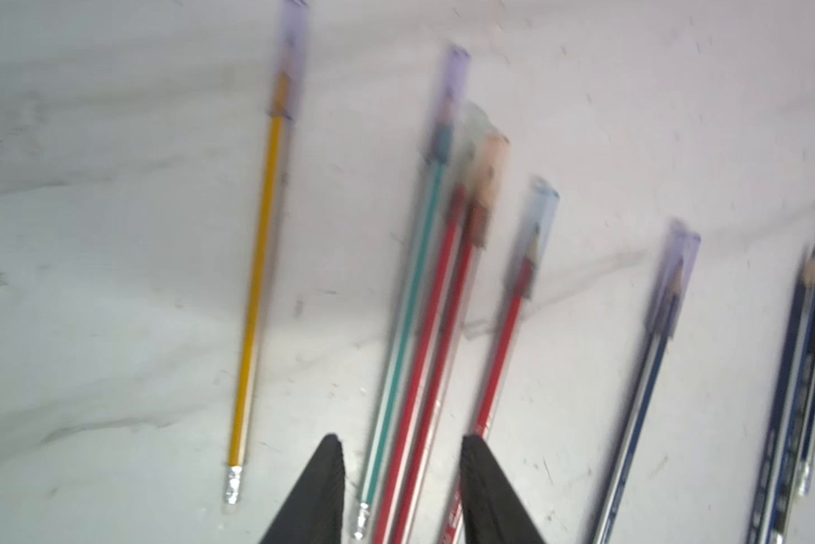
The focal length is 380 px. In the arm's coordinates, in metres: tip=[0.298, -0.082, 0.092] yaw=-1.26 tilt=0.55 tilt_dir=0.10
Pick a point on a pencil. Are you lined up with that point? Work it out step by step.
Pencil: pixel (294, 8)
Spot straight below the gripper: (386, 377)
Gap right in the image: about -0.040 m
Gap up in the image: about 0.150 m
Image right, in the arm's axes = (cos(yaw), sin(yaw)) = (cos(-1.26), sin(-1.26)) = (0.306, -0.952)
Image up, in the arm's axes = (-sin(yaw), cos(yaw)) = (0.952, 0.306)
Move = gap right * image right + gap up * image up = -0.040 * (0.306, -0.952) + 0.150 * (0.952, 0.306) = (0.131, 0.084) m
Goal = tip + move = (0.298, -0.082) + (0.131, 0.084) = (0.429, 0.002) m
Distance to move = sqrt(0.131^2 + 0.084^2) = 0.156 m
Lined up (within 0.02 m)? 0.156 >= 0.02, so no
